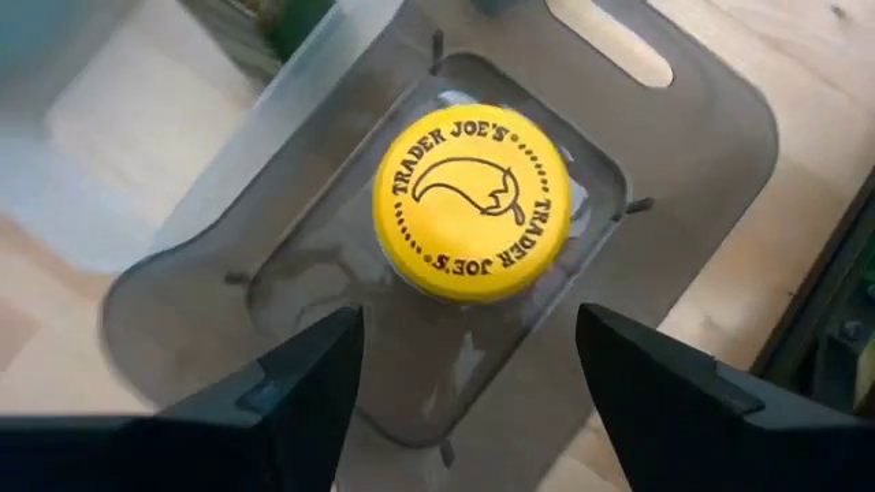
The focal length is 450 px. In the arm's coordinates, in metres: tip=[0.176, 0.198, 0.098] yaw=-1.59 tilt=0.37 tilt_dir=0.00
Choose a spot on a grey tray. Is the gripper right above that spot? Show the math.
Grey tray: pixel (684, 123)
Spot straight below the gripper: (460, 285)
Error right in the picture ≈ 0.118 m
Error up in the picture ≈ 0.084 m
Picture right, in the arm's axes = (cos(yaw), sin(yaw)) = (cos(-1.59), sin(-1.59)) = (-0.019, -1.000)
Picture up, in the arm's axes = (-sin(yaw), cos(yaw)) = (1.000, -0.019)
Move = error right × picture right + error up × picture up = 0.118 × (-0.019, -1.000) + 0.084 × (1.000, -0.019) = (0.082, -0.120) m
Target = tip + move = (0.176, 0.198) + (0.082, -0.120) = (0.258, 0.078) m
Length of the move = √(0.082² + (-0.120)²) = 0.145 m
Lined up (within 0.02 m)? 0.145 ≥ 0.02, so no
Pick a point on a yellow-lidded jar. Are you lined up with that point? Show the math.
Yellow-lidded jar: pixel (470, 202)
Spot straight below the gripper: (460, 285)
Error right in the picture ≈ -0.003 m
Error up in the picture ≈ 0.029 m
Picture right, in the arm's axes = (cos(yaw), sin(yaw)) = (cos(-1.59), sin(-1.59)) = (-0.019, -1.000)
Picture up, in the arm's axes = (-sin(yaw), cos(yaw)) = (1.000, -0.019)
Move = error right × picture right + error up × picture up = -0.003 × (-0.019, -1.000) + 0.029 × (1.000, -0.019) = (0.029, 0.002) m
Target = tip + move = (0.176, 0.198) + (0.029, 0.002) = (0.205, 0.200) m
Length of the move = √(0.029² + 0.002²) = 0.029 m
Lined up (within 0.02 m)? 0.029 ≥ 0.02, so no
